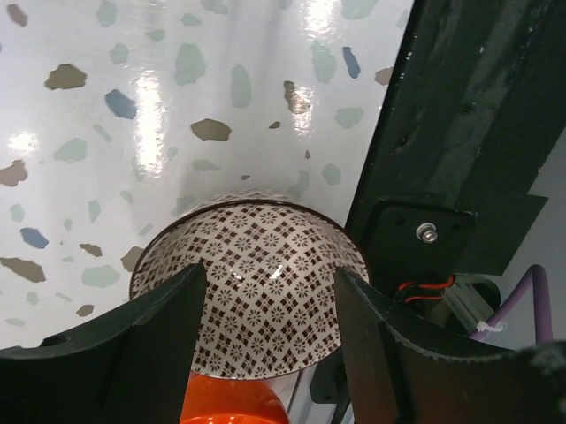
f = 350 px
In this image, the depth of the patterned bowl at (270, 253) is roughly 22 centimeters.
